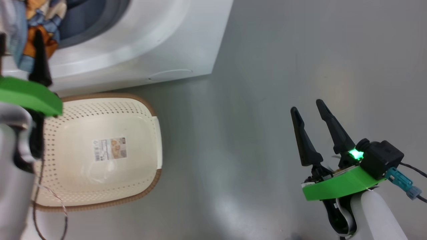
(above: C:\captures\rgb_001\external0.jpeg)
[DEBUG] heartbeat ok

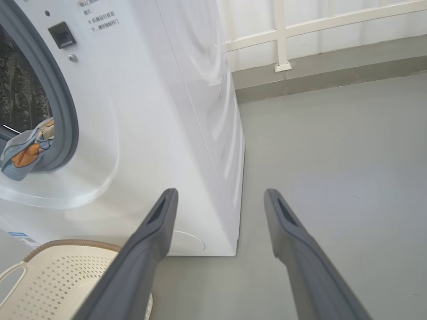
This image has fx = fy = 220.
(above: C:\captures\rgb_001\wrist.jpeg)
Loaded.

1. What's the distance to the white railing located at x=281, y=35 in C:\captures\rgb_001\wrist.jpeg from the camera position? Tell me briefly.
It's roughly 33.7 inches from the lens.
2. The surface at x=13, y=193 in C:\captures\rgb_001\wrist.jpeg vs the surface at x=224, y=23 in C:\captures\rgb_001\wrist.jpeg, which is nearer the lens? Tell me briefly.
That would be the surface at x=13, y=193 in C:\captures\rgb_001\wrist.jpeg.
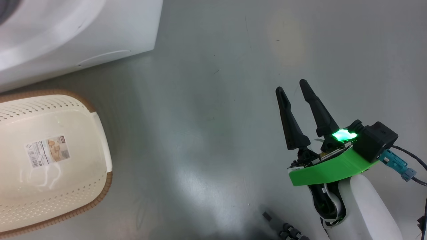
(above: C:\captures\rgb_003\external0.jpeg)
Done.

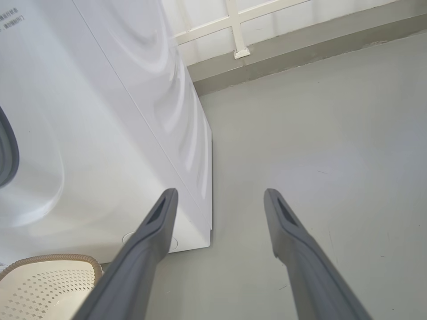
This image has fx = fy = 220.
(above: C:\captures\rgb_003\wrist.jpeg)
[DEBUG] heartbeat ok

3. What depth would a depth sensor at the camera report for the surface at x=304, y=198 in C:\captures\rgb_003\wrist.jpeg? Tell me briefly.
Roughly 18.3 inches.
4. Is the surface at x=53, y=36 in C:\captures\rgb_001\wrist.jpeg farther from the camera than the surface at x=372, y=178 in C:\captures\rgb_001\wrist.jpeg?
Nope
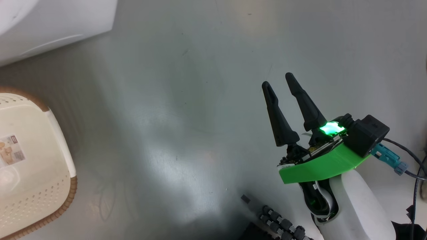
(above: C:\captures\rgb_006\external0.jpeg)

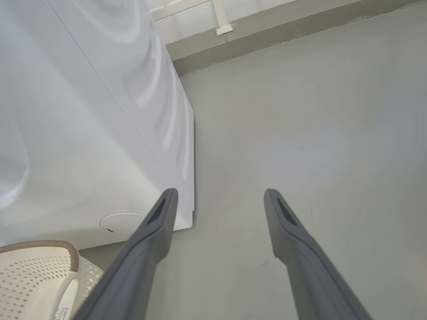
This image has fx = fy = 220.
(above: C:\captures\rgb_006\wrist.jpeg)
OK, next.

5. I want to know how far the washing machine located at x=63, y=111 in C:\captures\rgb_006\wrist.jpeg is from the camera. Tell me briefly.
I'd say 8.6 inches.
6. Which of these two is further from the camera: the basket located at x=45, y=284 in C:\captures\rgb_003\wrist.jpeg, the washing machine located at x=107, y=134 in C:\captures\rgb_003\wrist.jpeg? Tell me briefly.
the basket
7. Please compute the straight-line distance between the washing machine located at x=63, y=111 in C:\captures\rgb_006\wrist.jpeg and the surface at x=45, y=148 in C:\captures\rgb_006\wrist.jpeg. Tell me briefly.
It comes to 2.6 inches.
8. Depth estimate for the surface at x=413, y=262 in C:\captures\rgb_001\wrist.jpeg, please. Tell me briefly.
Around 14.1 inches.
